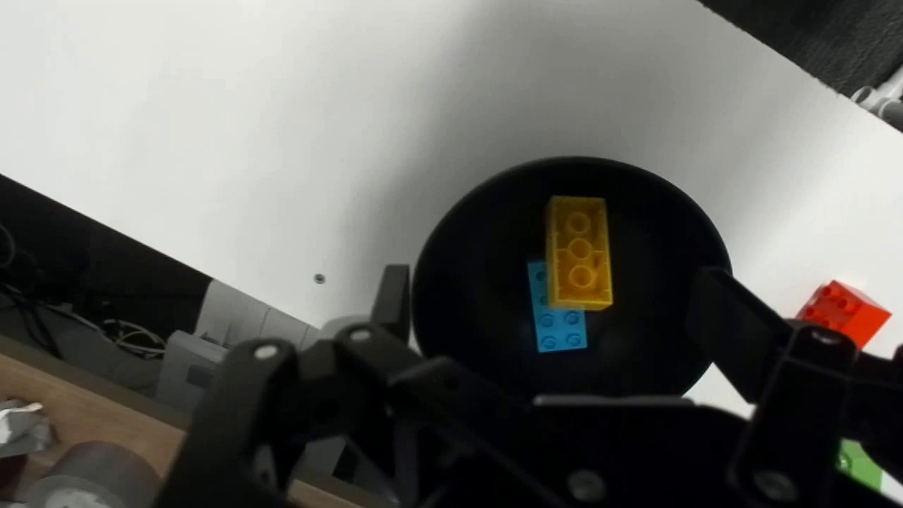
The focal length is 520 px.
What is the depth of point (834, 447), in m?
0.075
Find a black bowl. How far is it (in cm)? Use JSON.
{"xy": [640, 358], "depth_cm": 32.3}
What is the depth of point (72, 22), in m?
0.305
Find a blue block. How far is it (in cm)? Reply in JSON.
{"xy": [559, 323], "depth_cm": 33.1}
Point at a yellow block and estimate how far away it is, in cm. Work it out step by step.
Position in the image: (578, 262)
Edge pixels: (575, 197), (581, 308)
Size in pixels = √((581 − 575)² + (308 − 197)²) = 111 px
True size ≈ 6.2 cm
Distance = focal length × true size / size in pixels = 520 × 6.2 / 111 = 29.0 cm
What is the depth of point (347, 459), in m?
1.120
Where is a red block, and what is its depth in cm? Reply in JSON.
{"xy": [838, 307], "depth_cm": 31.5}
